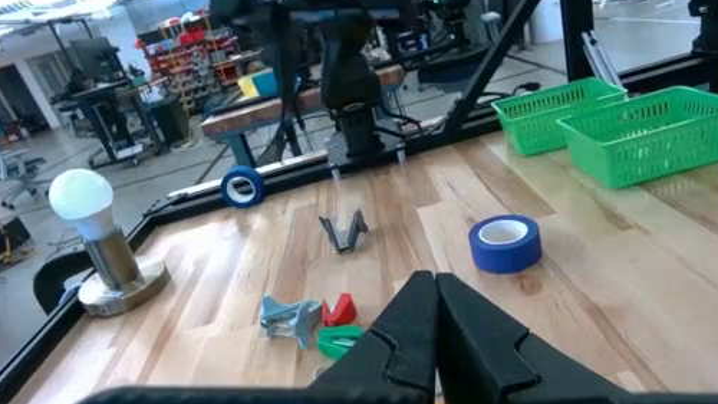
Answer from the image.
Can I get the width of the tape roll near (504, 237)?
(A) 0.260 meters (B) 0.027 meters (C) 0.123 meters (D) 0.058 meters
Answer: D
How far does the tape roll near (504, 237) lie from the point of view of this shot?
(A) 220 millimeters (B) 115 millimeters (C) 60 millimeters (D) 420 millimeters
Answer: D
